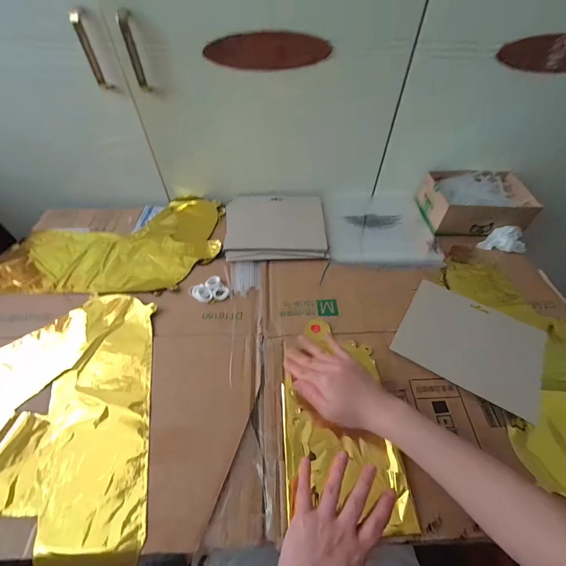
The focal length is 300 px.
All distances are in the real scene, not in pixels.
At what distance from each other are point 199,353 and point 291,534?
0.800 feet

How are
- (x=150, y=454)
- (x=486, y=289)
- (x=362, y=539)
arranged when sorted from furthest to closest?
(x=486, y=289) > (x=150, y=454) > (x=362, y=539)

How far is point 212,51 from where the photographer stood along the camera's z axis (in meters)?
0.46

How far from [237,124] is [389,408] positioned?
63.1 cm

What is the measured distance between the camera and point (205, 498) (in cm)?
34.1

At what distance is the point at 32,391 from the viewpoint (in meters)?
0.42

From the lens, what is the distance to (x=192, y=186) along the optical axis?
688mm

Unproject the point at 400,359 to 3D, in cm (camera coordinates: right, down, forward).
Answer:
(17.2, 11.1, 43.6)

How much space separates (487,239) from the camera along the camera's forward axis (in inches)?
23.44

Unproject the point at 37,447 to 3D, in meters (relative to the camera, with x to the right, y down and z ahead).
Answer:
(-0.297, 0.199, 0.361)

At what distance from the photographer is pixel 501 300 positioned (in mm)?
504

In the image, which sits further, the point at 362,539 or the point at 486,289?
the point at 486,289

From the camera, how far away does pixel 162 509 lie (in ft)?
1.09

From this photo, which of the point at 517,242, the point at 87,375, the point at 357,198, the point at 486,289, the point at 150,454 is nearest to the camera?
the point at 150,454

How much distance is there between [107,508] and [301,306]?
0.35 m

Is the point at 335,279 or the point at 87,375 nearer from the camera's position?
the point at 87,375

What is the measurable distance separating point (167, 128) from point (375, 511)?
74.4cm

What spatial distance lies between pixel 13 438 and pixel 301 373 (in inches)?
14.35

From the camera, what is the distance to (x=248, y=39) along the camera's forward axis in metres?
0.46

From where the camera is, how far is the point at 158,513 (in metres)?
0.33

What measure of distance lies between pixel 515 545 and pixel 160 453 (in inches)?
14.75

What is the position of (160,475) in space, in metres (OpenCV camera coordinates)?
(-0.145, 0.228, 0.353)

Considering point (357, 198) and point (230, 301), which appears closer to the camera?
point (230, 301)
